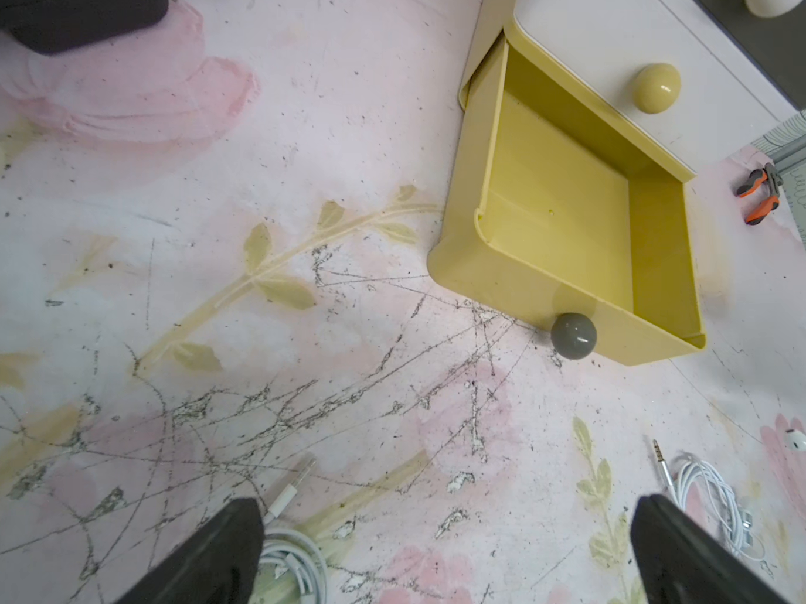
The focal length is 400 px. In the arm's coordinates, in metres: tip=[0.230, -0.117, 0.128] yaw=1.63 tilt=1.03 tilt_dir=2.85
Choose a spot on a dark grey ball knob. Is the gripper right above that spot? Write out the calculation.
Dark grey ball knob: at (574, 330)
Where the gripper would land: (330, 515)
Offset right in the image: about 0.131 m
Offset up in the image: about 0.096 m
Image right, in the arm's axes = (cos(yaw), sin(yaw)) = (cos(1.63), sin(1.63)) = (-0.059, 0.998)
Image up, in the arm's axes = (-sin(yaw), cos(yaw)) = (-0.998, -0.059)
Move = offset right * image right + offset up * image up = 0.131 * (-0.059, 0.998) + 0.096 * (-0.998, -0.059) = (-0.104, 0.125) m
New position = tip + move = (0.230, -0.117) + (-0.104, 0.125) = (0.126, 0.008) m
Length of the move = sqrt((-0.104)^2 + 0.125^2) = 0.163 m
Lined up (within 0.02 m)? 0.163 >= 0.02, so no
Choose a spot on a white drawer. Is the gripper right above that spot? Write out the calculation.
White drawer: at (613, 18)
Where the gripper would land: (330, 515)
Offset right in the image: about 0.107 m
Offset up in the image: about 0.254 m
Image right, in the arm's axes = (cos(yaw), sin(yaw)) = (cos(1.63), sin(1.63)) = (-0.059, 0.998)
Image up, in the arm's axes = (-sin(yaw), cos(yaw)) = (-0.998, -0.059)
Move = offset right * image right + offset up * image up = 0.107 * (-0.059, 0.998) + 0.254 * (-0.998, -0.059) = (-0.260, 0.092) m
New position = tip + move = (0.230, -0.117) + (-0.260, 0.092) = (-0.030, -0.025) m
Length of the move = sqrt((-0.260)^2 + 0.092^2) = 0.276 m
Lined up (within 0.02 m)? 0.276 >= 0.02, so no
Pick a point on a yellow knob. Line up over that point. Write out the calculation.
Yellow knob: at (660, 79)
Where the gripper would land: (330, 515)
Offset right in the image: about 0.148 m
Offset up in the image: about 0.231 m
Image right, in the arm's axes = (cos(yaw), sin(yaw)) = (cos(1.63), sin(1.63)) = (-0.059, 0.998)
Image up, in the arm's axes = (-sin(yaw), cos(yaw)) = (-0.998, -0.059)
Move = offset right * image right + offset up * image up = 0.148 * (-0.059, 0.998) + 0.231 * (-0.998, -0.059) = (-0.239, 0.134) m
New position = tip + move = (0.230, -0.117) + (-0.239, 0.134) = (-0.009, 0.017) m
Length of the move = sqrt((-0.239)^2 + 0.134^2) = 0.274 m
Lined up before the move (within 0.02 m)? 0.274 >= 0.02, so no
